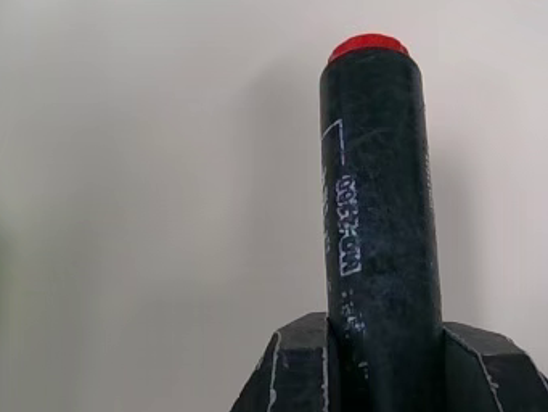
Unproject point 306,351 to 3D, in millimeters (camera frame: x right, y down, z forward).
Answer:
(4, 18, 79)

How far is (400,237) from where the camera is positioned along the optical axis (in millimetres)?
94

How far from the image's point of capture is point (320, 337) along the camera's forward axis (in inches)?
3.36

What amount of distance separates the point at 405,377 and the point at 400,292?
0.013 meters

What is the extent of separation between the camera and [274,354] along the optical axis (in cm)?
7.9

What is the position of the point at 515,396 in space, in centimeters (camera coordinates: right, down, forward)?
(2.7, 2.1, 6.6)

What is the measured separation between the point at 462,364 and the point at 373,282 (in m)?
0.018

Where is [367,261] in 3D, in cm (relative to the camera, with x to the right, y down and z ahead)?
(1.4, 0.8, 9.2)

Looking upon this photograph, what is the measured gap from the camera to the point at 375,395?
0.081 m

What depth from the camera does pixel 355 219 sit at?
97 mm

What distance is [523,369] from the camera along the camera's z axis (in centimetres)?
7.2

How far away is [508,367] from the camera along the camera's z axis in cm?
7.2

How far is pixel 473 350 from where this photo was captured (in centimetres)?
7.8

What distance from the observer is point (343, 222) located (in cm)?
9.8
